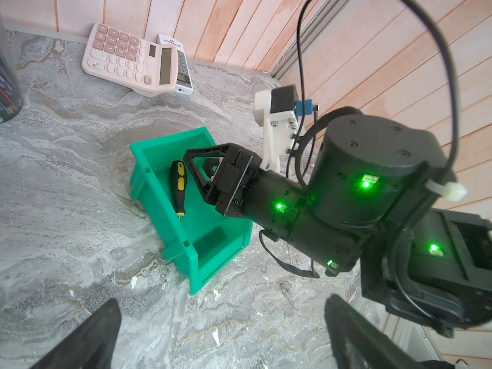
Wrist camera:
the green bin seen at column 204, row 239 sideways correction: 3.0cm to the left
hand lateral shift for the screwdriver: 6.7cm to the left
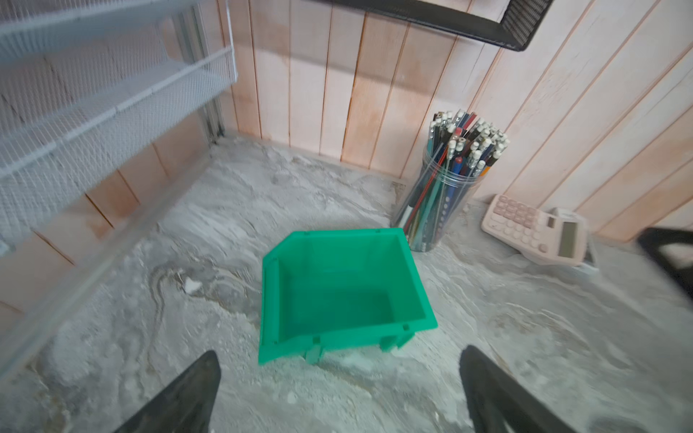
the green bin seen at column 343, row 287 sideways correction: 0.2cm to the right
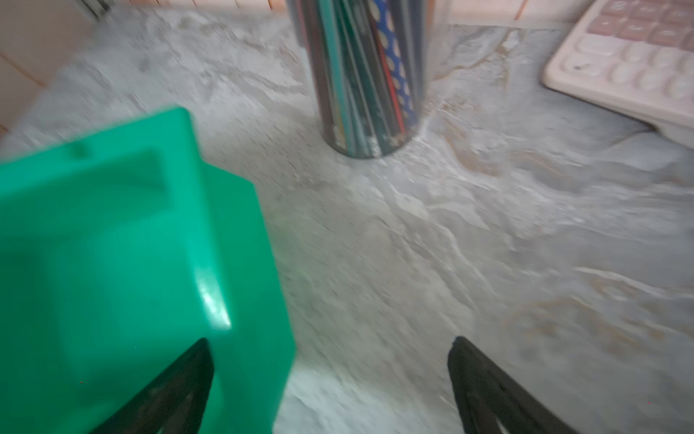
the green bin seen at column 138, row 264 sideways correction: 12.2cm to the left
